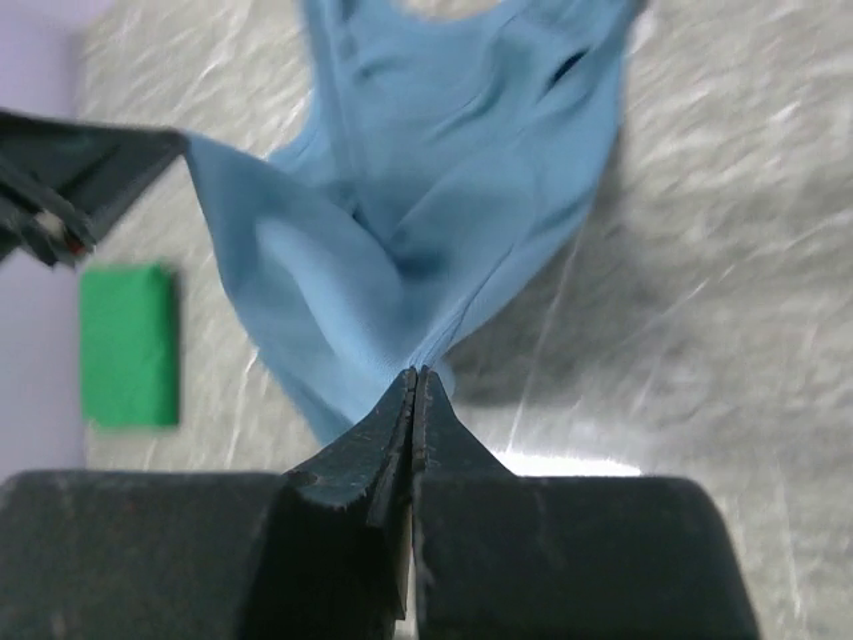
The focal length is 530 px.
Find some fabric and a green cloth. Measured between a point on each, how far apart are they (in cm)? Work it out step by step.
Fabric: pixel (443, 170), depth ≈ 40.0 cm
Green cloth: pixel (128, 306), depth ≈ 57.3 cm
Gap across the image ≈ 35.9 cm
Depth gap = 57.3 − 40.0 = 17.3 cm
Straight-line distance = √(gap across the image² + depth gap²) = √(35.9² + 17.3²) = 39.9 cm
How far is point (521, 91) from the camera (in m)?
0.367
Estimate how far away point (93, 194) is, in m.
0.262
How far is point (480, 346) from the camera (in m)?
0.383
